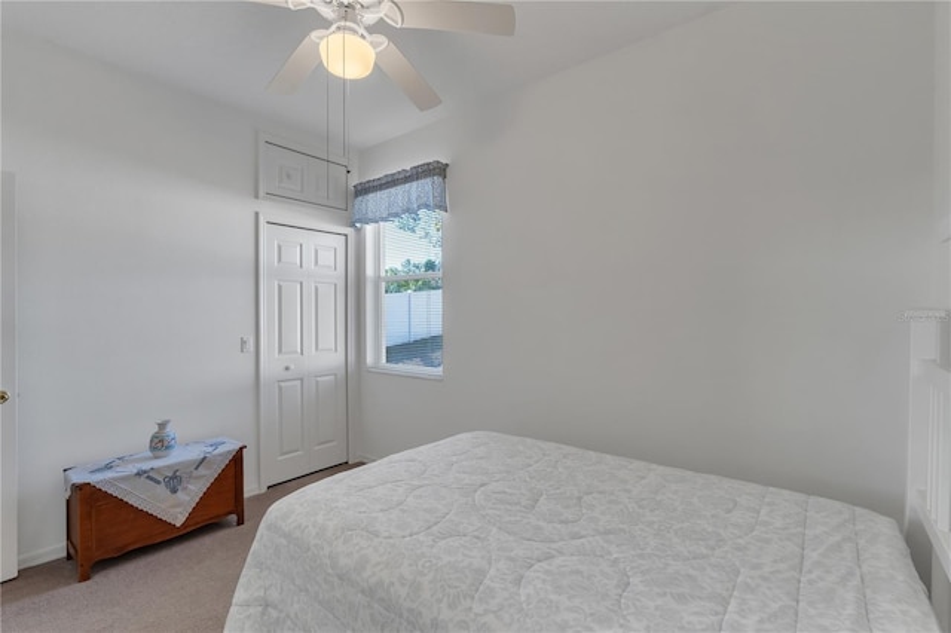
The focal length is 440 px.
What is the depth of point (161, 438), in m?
2.441
